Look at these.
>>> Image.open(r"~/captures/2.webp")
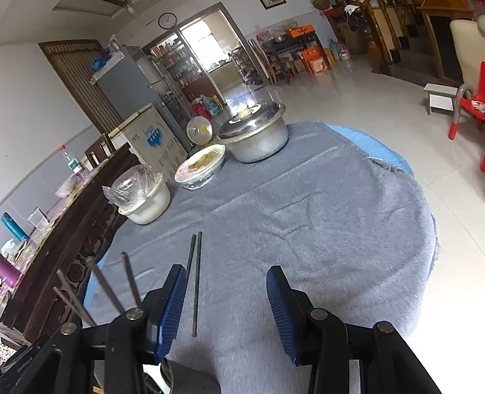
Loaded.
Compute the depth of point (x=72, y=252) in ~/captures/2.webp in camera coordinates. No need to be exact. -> 56 cm
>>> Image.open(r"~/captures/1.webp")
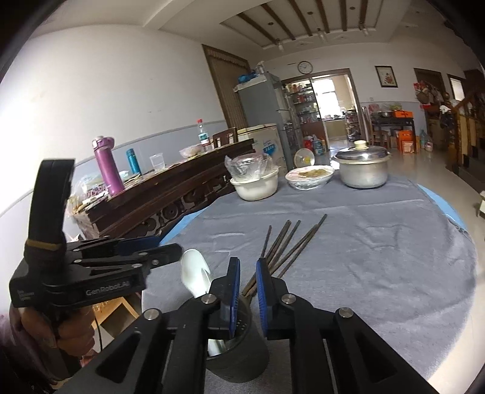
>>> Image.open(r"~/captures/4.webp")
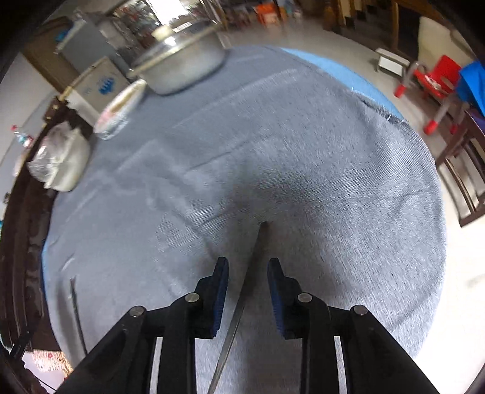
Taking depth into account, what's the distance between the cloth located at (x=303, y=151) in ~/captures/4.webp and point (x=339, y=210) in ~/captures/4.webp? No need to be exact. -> 6 cm
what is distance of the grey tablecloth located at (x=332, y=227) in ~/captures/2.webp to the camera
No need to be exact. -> 35 cm
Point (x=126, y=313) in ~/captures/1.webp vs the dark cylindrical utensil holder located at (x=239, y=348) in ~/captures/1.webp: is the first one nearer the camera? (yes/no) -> no
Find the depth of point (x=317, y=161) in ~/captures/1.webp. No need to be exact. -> 338 cm
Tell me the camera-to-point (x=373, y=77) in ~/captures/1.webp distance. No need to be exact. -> 266 cm
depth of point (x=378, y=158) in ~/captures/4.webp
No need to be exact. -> 14 cm
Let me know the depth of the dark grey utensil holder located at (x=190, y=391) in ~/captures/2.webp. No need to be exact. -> 17 cm
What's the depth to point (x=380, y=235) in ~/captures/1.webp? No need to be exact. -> 30 cm
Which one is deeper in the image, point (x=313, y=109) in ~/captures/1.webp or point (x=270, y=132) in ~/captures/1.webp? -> point (x=313, y=109) in ~/captures/1.webp
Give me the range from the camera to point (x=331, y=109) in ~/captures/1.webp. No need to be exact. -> 389 cm
